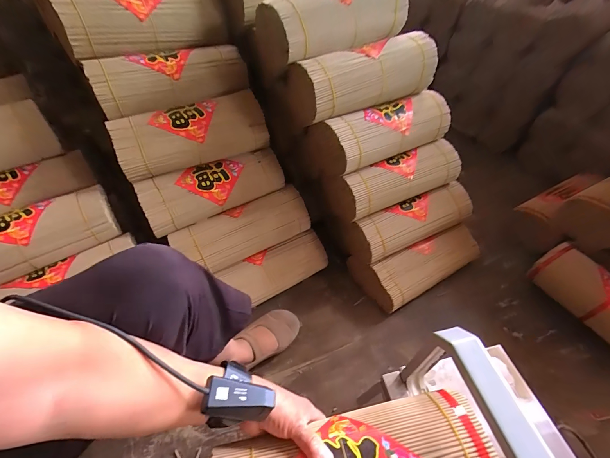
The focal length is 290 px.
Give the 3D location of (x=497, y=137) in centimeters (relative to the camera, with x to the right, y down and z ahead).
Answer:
(77.4, -36.7, 118.3)

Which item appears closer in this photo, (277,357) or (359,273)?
(277,357)

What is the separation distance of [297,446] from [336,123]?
1.841 feet

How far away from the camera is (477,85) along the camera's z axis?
3.898 feet

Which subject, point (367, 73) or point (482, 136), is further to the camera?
point (482, 136)

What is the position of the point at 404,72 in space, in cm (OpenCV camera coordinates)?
(21.8, -34.4, 64.8)

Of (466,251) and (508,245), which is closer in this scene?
(466,251)

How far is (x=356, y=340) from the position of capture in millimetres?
689

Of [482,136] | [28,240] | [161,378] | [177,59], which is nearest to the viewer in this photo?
[161,378]

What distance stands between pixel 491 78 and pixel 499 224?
61.9 centimetres

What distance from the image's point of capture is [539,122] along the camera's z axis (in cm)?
106.6

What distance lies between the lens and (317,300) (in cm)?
76.9

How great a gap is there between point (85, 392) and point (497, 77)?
57.04 inches

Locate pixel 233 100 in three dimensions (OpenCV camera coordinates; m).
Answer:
(-0.157, -0.282, 0.646)

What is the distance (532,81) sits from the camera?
104.5 centimetres

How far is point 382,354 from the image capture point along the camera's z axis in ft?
2.202

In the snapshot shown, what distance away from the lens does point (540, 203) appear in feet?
2.889

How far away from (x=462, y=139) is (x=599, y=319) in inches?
34.15

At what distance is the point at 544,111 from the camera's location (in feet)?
3.434

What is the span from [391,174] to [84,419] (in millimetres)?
651

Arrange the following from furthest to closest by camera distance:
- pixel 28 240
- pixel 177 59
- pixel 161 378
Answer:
pixel 177 59 → pixel 28 240 → pixel 161 378

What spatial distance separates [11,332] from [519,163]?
4.640ft

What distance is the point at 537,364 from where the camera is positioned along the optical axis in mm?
671
